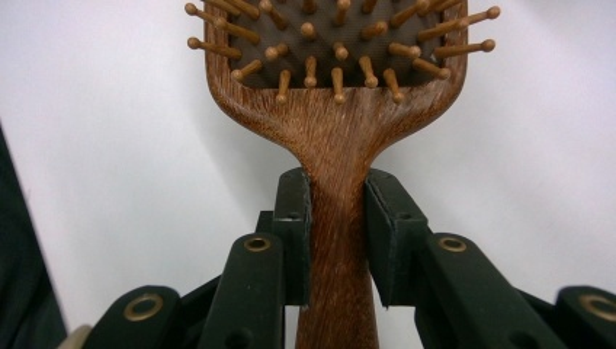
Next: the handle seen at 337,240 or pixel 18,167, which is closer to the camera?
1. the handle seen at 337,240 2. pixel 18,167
1
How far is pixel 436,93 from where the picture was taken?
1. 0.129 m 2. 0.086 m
2
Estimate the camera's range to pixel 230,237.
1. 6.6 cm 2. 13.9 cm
2
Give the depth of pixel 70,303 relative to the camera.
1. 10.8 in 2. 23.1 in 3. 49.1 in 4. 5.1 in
4
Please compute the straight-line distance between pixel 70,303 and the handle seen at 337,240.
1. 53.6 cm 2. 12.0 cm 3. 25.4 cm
2
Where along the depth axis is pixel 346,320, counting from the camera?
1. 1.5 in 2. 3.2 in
2
